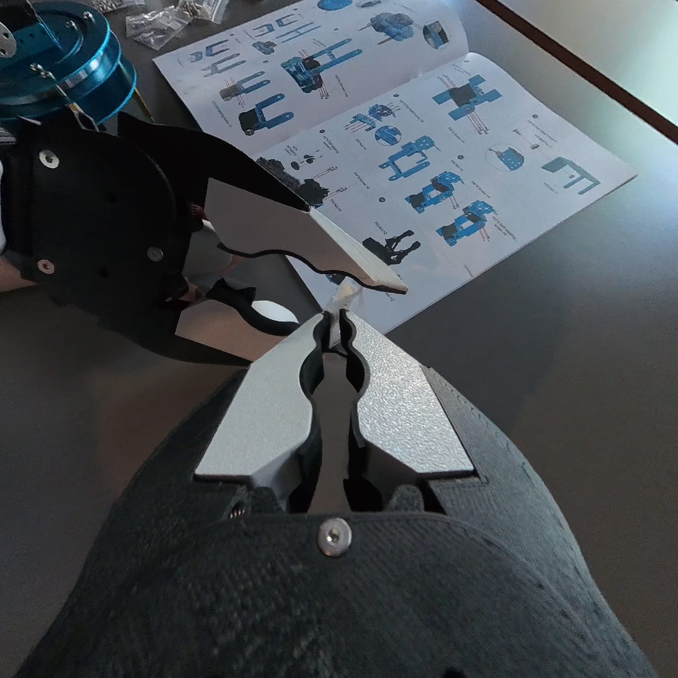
### Of the two, the point at column 301, row 437 and the point at column 537, row 396, which is closest to the camera?
The point at column 301, row 437

### What is the distance between the camera and the point at column 23, row 380?
7.7 in

### How much further away from here is the point at column 561, row 469 than the point at column 203, row 598?
4.9 in

### what depth is the point at column 166, row 496 at
2.4 in

### Can you tell how far the point at column 231, row 407 is from the camera?
3.2 in

### how far is the point at column 301, row 437 from the point at column 166, row 496 in real life
1.2 in

### I'm wondering how far the point at column 203, row 598 is from the point at column 23, row 380.
9.9 in

